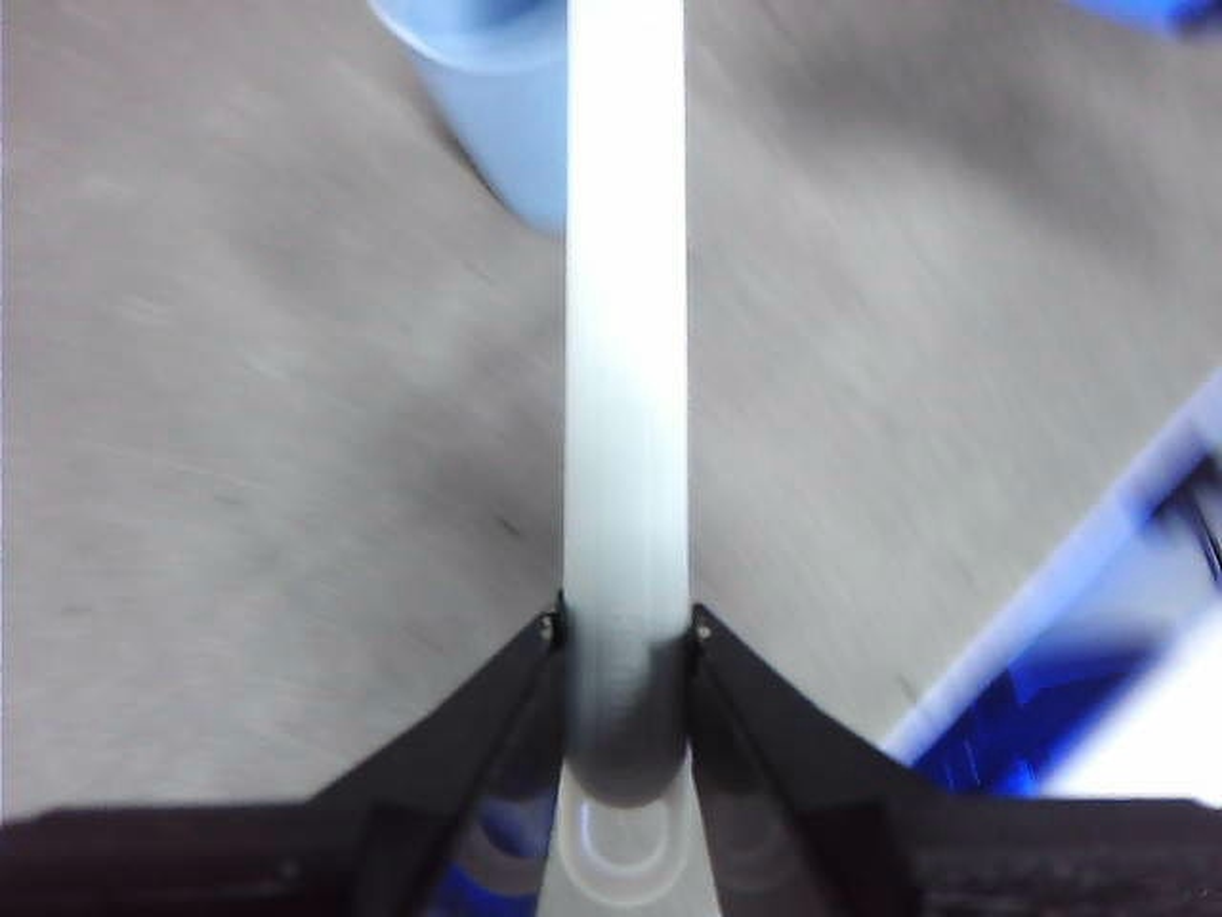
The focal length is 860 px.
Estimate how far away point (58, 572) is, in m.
0.359
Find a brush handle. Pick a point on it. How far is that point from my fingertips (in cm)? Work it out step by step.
Where the fingertips would meet: pixel (624, 635), depth ≈ 13.3 cm
Brush handle: pixel (625, 384), depth ≈ 11.5 cm
Forward = object depth − fingertip depth = 11.5 − 13.3 = -1.8 cm
Right of the fingertips ≈ 0.0 cm
Down from the fingertips ≈ -3.7 cm
Total distance = √(forward² + right² + down²) = √((-1.8)² + 0.0² + (-3.7)²) = 4.1 cm
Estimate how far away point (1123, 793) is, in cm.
28.4
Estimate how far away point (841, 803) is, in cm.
7.6
